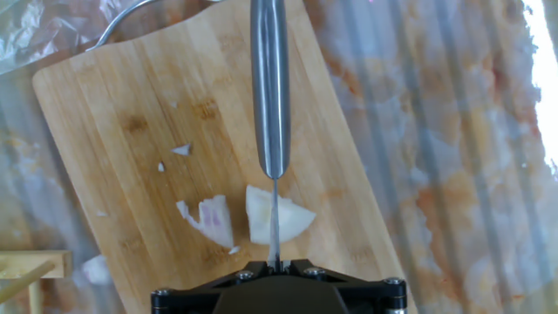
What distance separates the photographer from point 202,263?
1.123ft

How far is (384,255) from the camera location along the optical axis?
345mm

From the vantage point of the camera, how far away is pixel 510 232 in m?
0.362

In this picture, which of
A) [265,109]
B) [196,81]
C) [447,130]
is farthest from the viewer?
[447,130]

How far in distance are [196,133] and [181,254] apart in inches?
4.16

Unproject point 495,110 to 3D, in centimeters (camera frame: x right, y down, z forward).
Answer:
(19.1, -4.7, 35.5)

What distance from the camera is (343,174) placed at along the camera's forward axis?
1.113ft

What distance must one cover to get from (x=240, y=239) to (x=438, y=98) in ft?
0.709

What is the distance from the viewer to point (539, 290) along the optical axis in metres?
0.365

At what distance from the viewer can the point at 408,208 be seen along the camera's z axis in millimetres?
360

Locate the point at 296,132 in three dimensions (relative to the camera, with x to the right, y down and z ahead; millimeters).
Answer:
(12, -26, 336)

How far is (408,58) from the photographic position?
1.151 ft

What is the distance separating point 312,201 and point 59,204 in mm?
227

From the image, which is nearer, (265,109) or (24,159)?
(265,109)

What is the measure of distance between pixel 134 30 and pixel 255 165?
15.7cm

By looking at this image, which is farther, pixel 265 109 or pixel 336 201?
pixel 336 201

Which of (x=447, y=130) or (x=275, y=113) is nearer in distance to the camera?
(x=275, y=113)

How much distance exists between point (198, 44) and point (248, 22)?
4.6 cm

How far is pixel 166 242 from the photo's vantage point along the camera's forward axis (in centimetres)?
34.1

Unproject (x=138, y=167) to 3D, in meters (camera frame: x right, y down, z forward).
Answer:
(-0.123, 0.004, 0.336)

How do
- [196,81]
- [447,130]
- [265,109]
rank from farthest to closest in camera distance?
[447,130] > [196,81] > [265,109]

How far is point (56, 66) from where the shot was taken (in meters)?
0.331

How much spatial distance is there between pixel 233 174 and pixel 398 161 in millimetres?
149
